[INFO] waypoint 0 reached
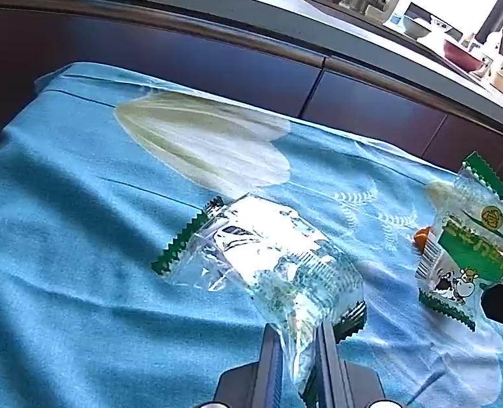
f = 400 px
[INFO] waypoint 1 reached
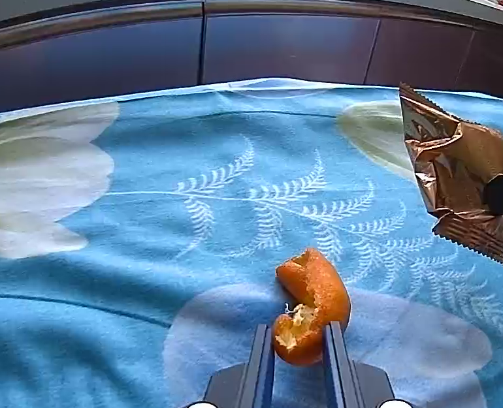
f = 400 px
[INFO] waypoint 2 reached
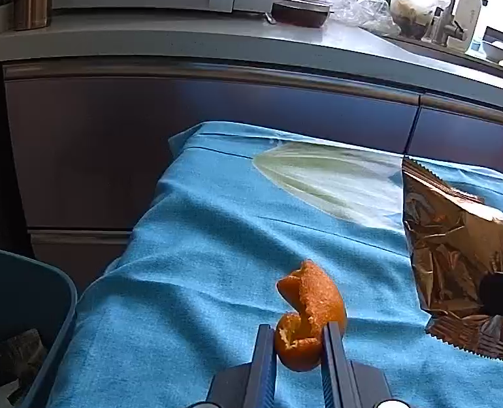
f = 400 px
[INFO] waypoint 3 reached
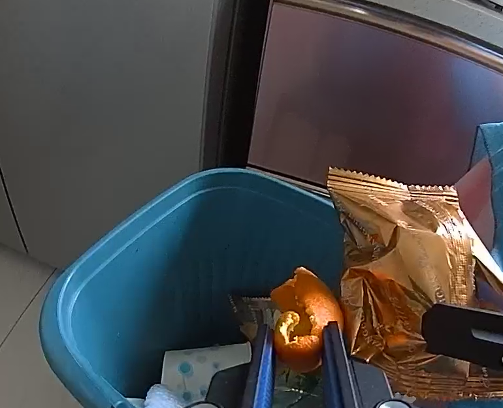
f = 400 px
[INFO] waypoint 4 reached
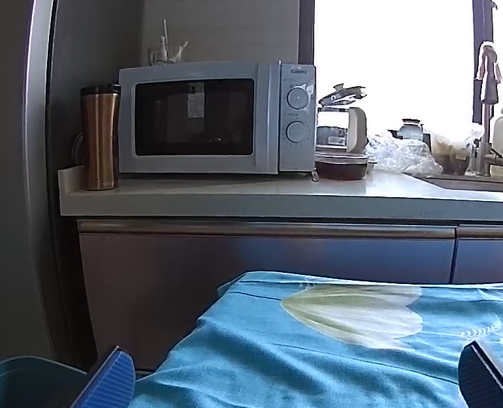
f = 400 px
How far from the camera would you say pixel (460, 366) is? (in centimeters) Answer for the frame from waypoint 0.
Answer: 22.8cm
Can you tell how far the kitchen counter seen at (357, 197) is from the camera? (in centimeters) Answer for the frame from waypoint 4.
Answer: 68.5cm
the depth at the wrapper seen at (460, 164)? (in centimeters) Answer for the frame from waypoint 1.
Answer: 17.8cm
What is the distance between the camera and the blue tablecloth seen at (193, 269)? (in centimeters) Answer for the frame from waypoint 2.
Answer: 25.8cm
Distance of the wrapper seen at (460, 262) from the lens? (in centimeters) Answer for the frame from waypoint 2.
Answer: 16.7cm
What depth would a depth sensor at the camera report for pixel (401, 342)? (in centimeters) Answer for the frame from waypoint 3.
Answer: 13.7cm
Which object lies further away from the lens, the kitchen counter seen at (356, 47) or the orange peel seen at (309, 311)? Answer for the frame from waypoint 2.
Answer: the kitchen counter
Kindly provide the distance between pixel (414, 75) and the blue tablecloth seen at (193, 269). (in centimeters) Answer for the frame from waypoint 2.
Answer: 56.5cm
